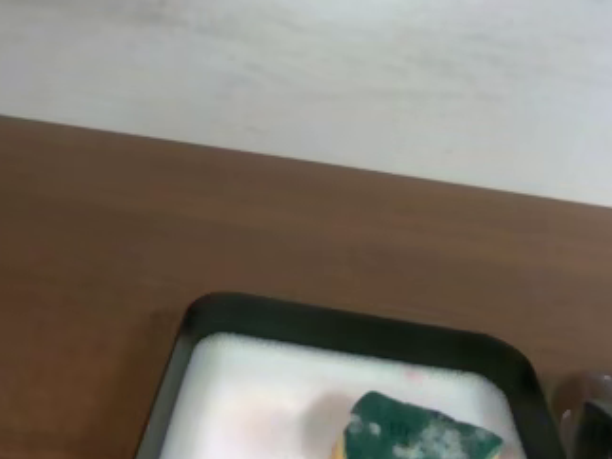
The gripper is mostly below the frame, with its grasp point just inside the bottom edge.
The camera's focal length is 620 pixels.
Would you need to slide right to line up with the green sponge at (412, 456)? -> Yes
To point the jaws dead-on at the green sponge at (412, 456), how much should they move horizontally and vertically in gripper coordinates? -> Right 6.2 centimetres and down 13.8 centimetres
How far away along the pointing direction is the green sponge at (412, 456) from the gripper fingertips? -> 12.5 centimetres
